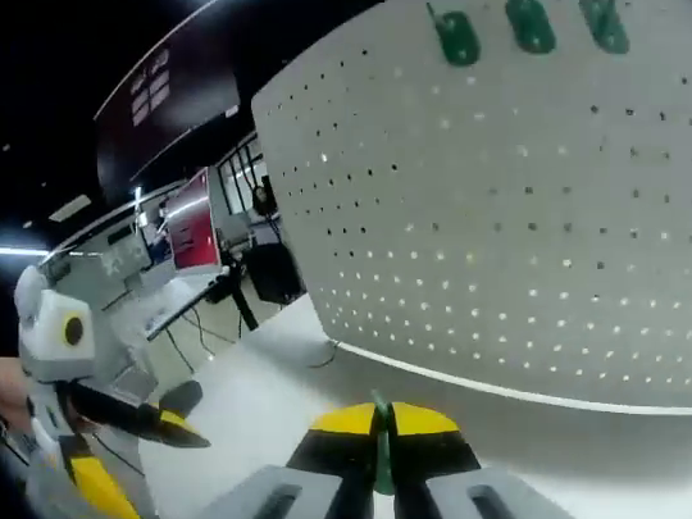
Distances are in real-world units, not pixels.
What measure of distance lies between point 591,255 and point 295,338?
0.442 m

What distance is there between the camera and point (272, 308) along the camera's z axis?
98.29 inches

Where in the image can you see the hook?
(382, 438)

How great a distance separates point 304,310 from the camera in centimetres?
55.3

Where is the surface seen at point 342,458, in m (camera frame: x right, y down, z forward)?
(-0.003, 0.055, 0.061)

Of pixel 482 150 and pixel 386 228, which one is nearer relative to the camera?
pixel 482 150

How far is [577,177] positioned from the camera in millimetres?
115

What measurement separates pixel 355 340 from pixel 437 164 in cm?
26.0

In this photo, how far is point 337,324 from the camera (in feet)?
1.228

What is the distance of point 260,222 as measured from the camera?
9.828 ft

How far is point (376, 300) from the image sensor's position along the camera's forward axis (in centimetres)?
29.4

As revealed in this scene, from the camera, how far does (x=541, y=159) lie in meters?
0.128

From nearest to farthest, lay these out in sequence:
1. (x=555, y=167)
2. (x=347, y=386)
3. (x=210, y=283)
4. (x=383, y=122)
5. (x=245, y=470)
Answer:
(x=555, y=167) < (x=383, y=122) < (x=245, y=470) < (x=347, y=386) < (x=210, y=283)

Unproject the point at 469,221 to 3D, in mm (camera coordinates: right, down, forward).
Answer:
(90, -29, 183)

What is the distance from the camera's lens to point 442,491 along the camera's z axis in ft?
0.139

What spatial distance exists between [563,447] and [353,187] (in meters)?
0.312

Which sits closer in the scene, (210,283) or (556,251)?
(556,251)

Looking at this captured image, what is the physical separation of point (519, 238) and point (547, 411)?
0.178 meters
